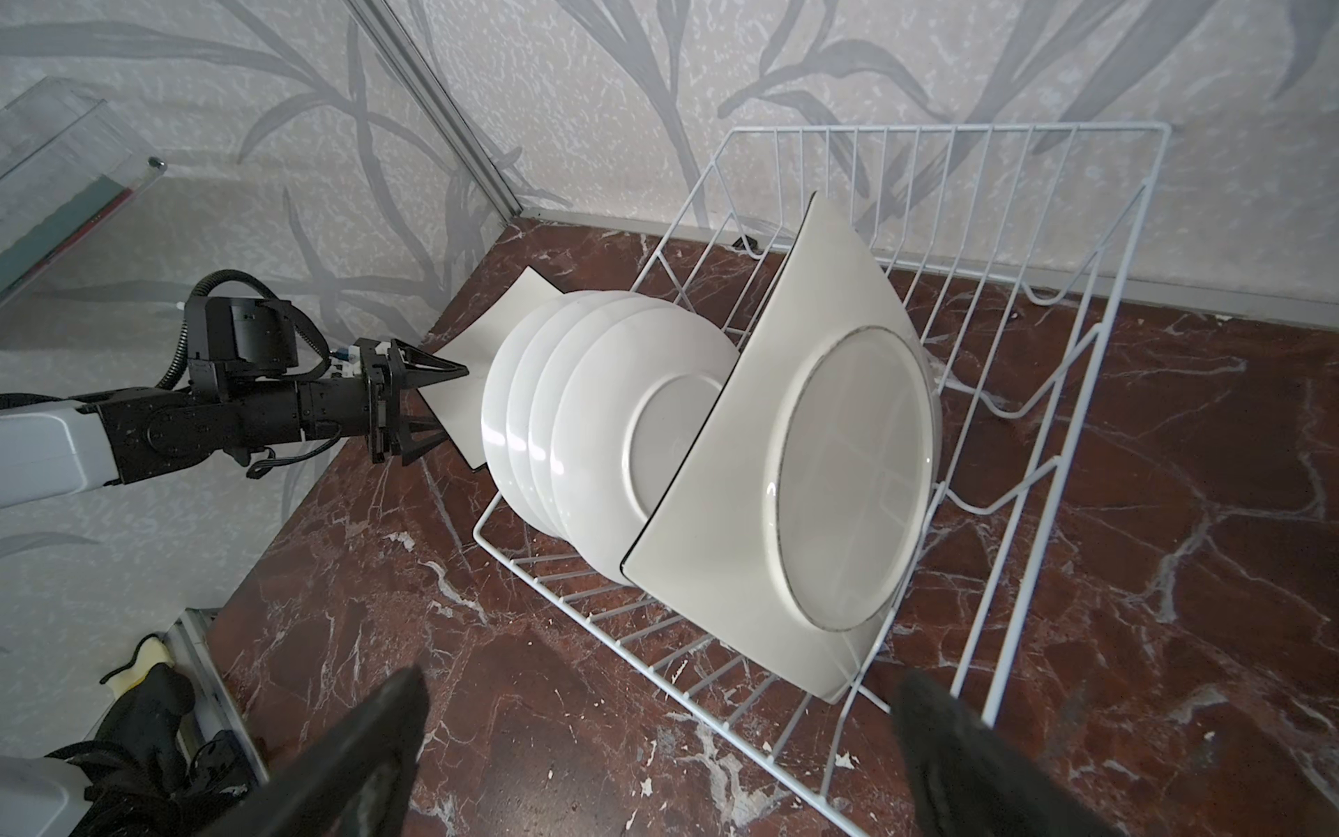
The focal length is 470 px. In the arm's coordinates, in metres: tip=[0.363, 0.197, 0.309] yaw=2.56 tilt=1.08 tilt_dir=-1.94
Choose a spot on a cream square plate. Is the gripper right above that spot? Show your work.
Cream square plate: at (731, 508)
Going straight down, the gripper lands at: (804, 726)
Gap right in the image ~ 0.002 m
Gap up in the image ~ 0.075 m
Image right, in the arm's axes = (cos(yaw), sin(yaw)) = (cos(2.56), sin(2.56)) = (-0.836, 0.549)
Image up, in the arm's axes = (-sin(yaw), cos(yaw)) = (-0.549, -0.836)
Move = gap right * image right + gap up * image up = 0.002 * (-0.836, 0.549) + 0.075 * (-0.549, -0.836) = (-0.043, -0.062) m
New position = tip + move = (0.363, 0.197) + (-0.043, -0.062) = (0.320, 0.135) m
Length of the move = sqrt((-0.043)**2 + (-0.062)**2) = 0.075 m
Lined up (within 0.02 m)? 0.075 >= 0.02, so no
